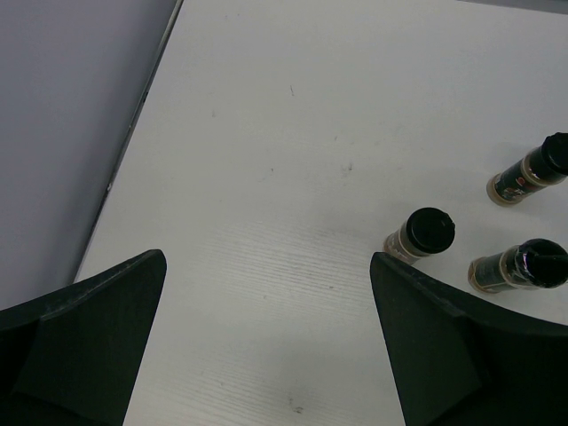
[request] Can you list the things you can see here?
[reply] Three small dark-capped bottles or jars, a white tabletop, and two black gripper fingers.
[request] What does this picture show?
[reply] A black two-fingered gripper is over a mostly empty white surface with three small dark-capped bottles or jars standing on the right side.
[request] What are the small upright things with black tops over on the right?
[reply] Small bottles or jars
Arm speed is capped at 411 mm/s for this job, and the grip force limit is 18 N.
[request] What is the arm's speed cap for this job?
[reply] The arm speed is capped at 411 mm/s.
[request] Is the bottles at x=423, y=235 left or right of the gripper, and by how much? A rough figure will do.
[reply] right: 13 cm
